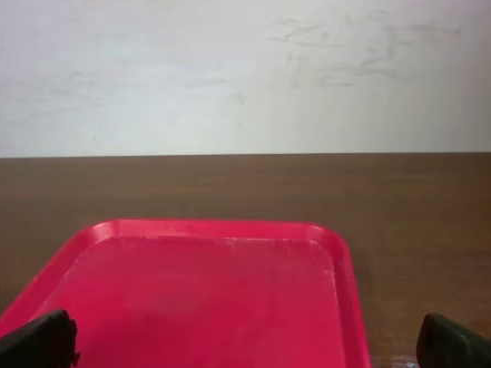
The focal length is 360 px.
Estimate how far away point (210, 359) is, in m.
0.28
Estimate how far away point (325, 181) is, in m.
0.53
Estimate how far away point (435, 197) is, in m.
0.47
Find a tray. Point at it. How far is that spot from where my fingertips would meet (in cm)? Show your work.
Where the fingertips would meet: at (243, 330), depth ≈ 9.5 cm
Tray: at (210, 303), depth ≈ 32.8 cm
Forward = object depth - fingertip depth = 32.8 - 9.5 = 23.3 cm
Right of the fingertips ≈ -3.0 cm
Down from the fingertips ≈ 6.2 cm
Total distance = √(forward² + right² + down²) = √(23.3² + (-3.0)² + 6.2²) = 24.3 cm
